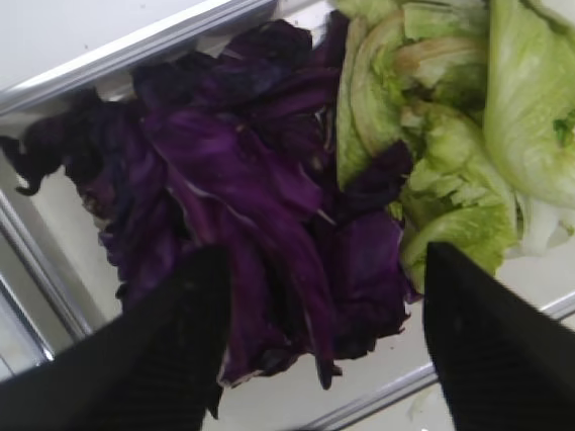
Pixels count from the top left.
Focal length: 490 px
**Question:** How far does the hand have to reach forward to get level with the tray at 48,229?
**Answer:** 0.061 m

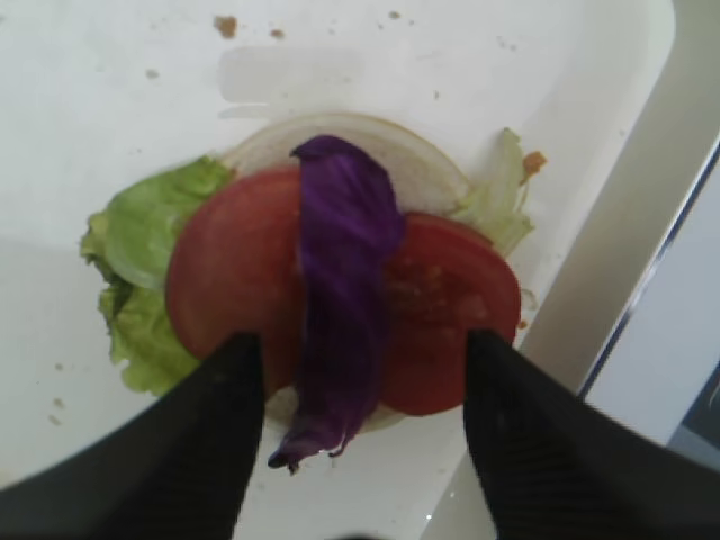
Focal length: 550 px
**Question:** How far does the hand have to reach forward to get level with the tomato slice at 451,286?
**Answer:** 0.022 m

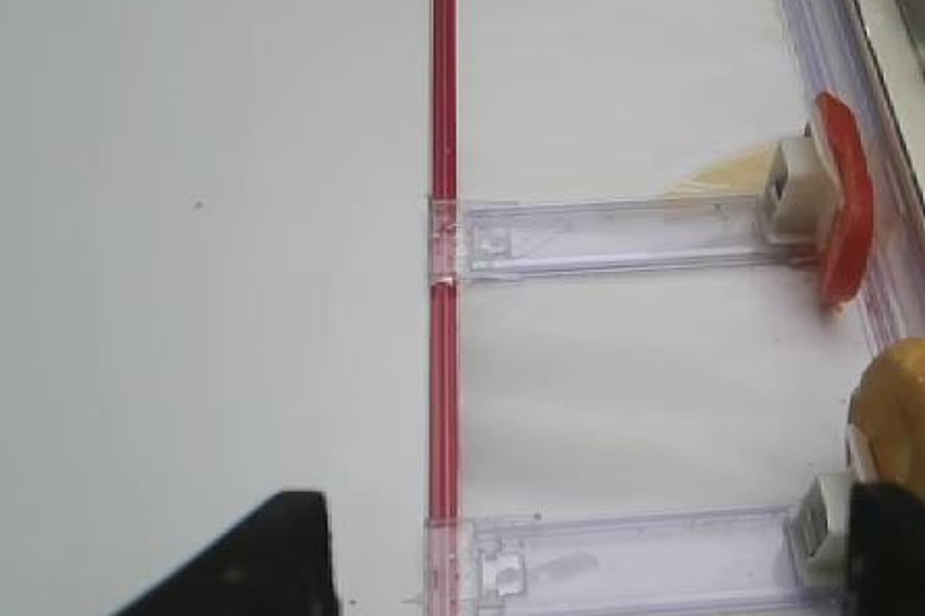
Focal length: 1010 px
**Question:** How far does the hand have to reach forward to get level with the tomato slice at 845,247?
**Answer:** 0.231 m

